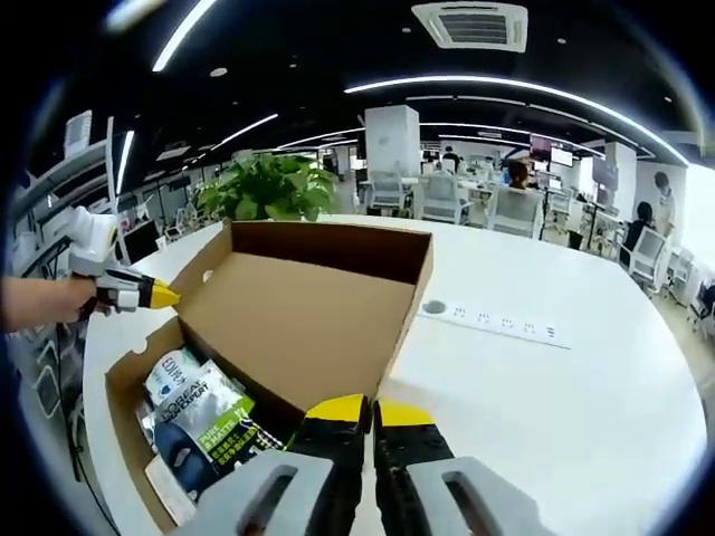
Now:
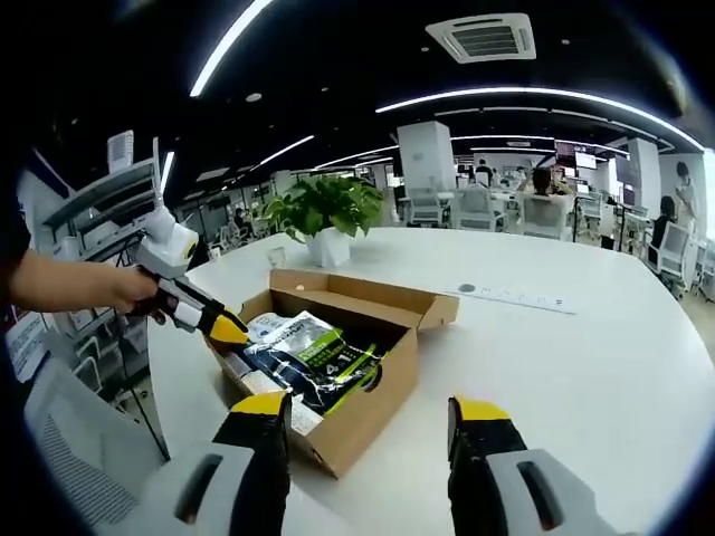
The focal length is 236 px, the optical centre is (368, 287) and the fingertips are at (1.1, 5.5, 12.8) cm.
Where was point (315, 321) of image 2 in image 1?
[220, 382]
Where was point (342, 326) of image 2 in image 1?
[253, 392]
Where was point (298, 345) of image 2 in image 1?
[201, 422]
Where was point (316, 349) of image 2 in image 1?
[222, 431]
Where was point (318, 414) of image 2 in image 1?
out of view
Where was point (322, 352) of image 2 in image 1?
[229, 437]
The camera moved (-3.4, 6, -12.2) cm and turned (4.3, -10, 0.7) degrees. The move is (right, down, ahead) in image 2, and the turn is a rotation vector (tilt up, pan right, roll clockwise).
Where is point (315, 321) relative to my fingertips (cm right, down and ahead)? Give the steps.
Same point in image 1: (220, 382)
Lens distortion: too large to triangulate
Depth by eye ≈ 32.3 cm
Right of the camera ≈ -7.4 cm
Down from the camera ≈ 4.7 cm
From the fingertips = (right, down, depth) - fingertips = (-7.4, 4.7, 32.3) - (1.1, 5.5, 12.8) = (-8.5, -0.8, 19.5) cm
Would closing now pinch that exact spot? no
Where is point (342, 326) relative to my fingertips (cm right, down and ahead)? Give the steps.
Same point in image 1: (253, 392)
Lens distortion: too large to triangulate
Depth by eye ≈ 30.8 cm
Right of the camera = (x - centre x) × depth / focal length = (342 - 368) × 30.8 / 236 = -3.4 cm
Down from the camera = (y - centre y) × depth / focal length = (326 - 287) × 30.8 / 236 = 5.1 cm
From the fingertips = (right, down, depth) - fingertips = (-3.4, 5.1, 30.8) - (1.1, 5.5, 12.8) = (-4.5, -0.4, 18.0) cm
Would closing now pinch that exact spot? no
